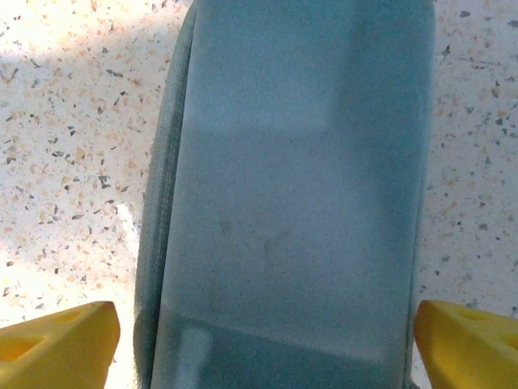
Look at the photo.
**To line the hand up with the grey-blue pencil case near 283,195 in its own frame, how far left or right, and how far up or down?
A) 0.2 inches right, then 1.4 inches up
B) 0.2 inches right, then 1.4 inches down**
A)

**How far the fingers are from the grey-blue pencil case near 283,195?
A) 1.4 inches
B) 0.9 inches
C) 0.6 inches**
A)

